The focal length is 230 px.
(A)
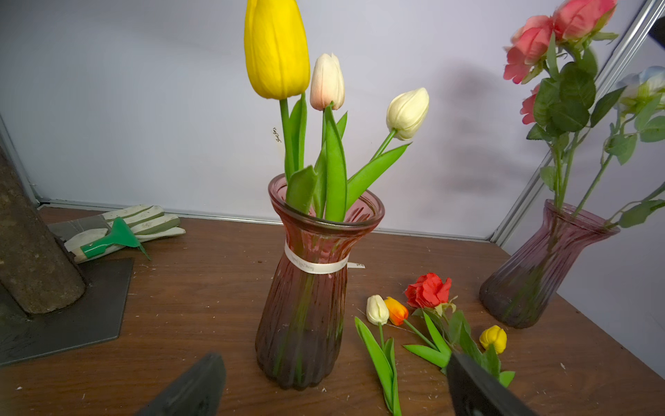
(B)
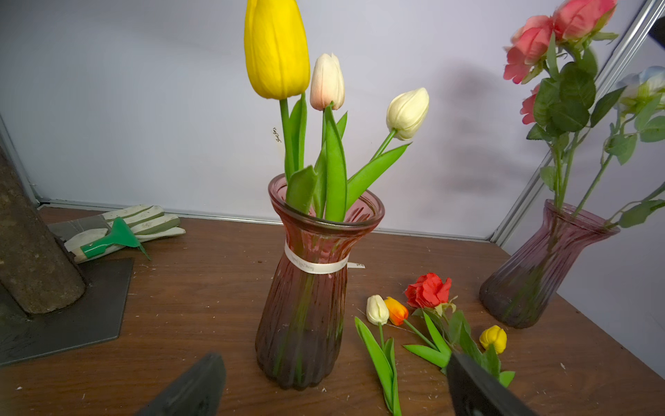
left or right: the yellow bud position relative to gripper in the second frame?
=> Right.
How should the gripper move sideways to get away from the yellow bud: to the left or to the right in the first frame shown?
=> Left.
